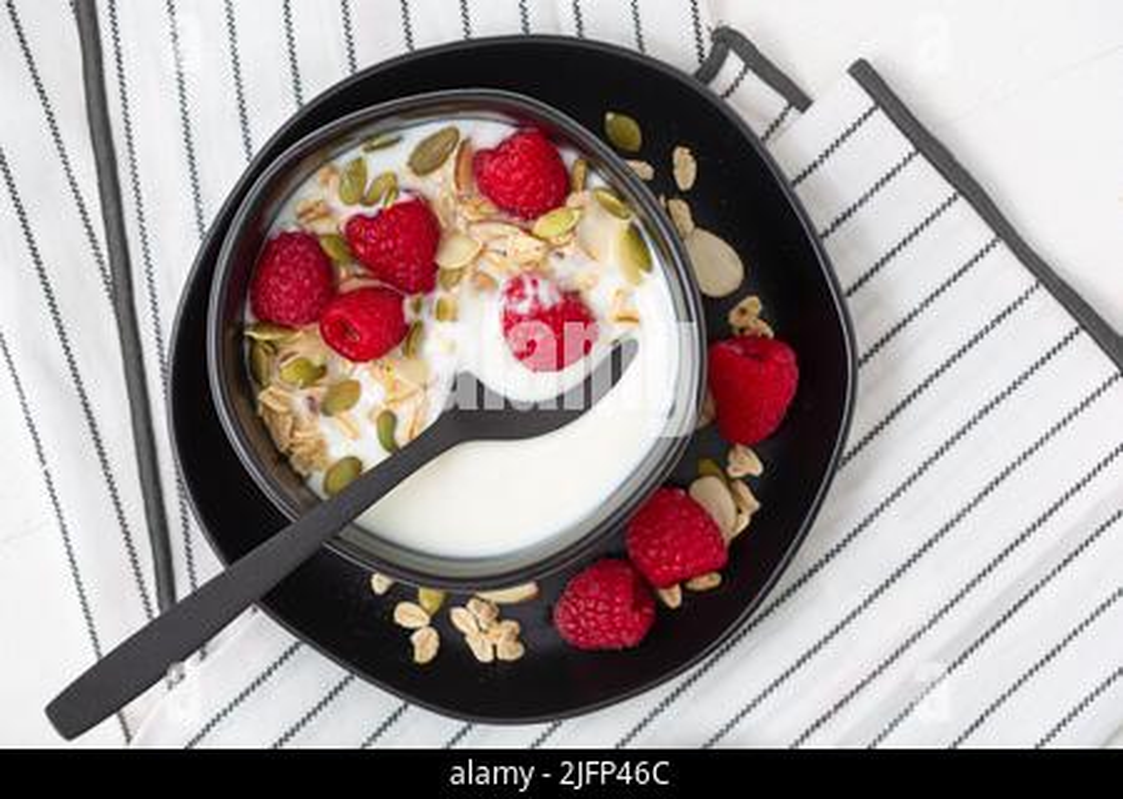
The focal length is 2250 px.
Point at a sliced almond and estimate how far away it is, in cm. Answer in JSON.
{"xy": [714, 263], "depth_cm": 52.7}
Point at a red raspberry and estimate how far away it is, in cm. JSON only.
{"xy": [752, 385], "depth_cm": 51.2}
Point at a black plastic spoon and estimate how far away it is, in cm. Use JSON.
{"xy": [308, 540], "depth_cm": 48.8}
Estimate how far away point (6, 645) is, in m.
0.553
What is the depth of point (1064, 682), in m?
0.548
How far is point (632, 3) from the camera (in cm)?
53.3
